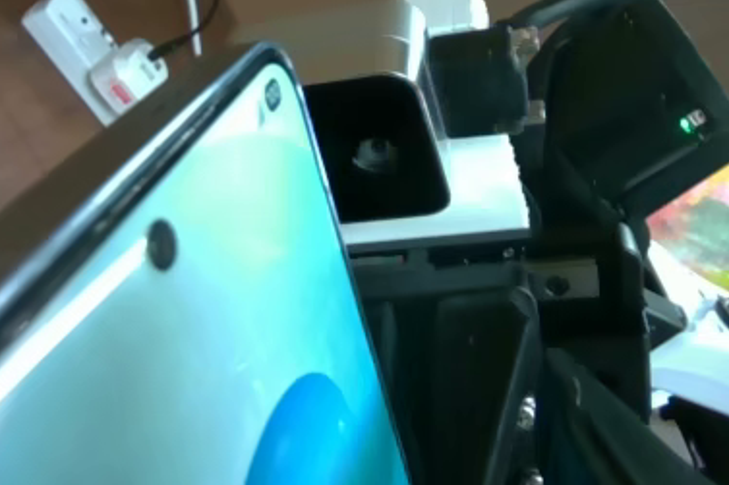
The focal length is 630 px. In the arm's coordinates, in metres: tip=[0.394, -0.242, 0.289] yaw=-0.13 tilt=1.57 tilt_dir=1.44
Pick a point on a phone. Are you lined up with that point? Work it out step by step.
Phone: pixel (176, 383)
Spot straight below the gripper: (382, 388)
Error right in the picture ≈ -0.038 m
Error up in the picture ≈ -0.033 m
Picture right, in the arm's axes = (cos(yaw), sin(yaw)) = (cos(-0.13), sin(-0.13)) = (0.992, -0.130)
Picture up, in the arm's axes = (-sin(yaw), cos(yaw)) = (0.130, 0.992)
Move = error right · picture right + error up · picture up = -0.038 · (0.992, -0.130) + (-0.033) · (0.130, 0.992) = (-0.042, -0.028) m
New position = tip + move = (0.394, -0.242) + (-0.042, -0.028) = (0.352, -0.270) m
Length of the move = √((-0.042)² + (-0.028)²) = 0.050 m
Lined up (within 0.02 m)? 0.050 ≥ 0.02, so no
